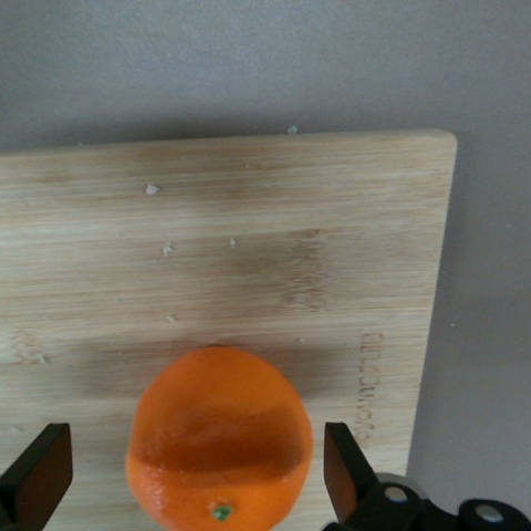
To back away from the cutting board at <47, 277>, should the gripper move toward the right or left side of the image? right
After a vertical flip (top swapped with bottom), which half of the image would the part of the cutting board at <47, 277> be in, right or left? left
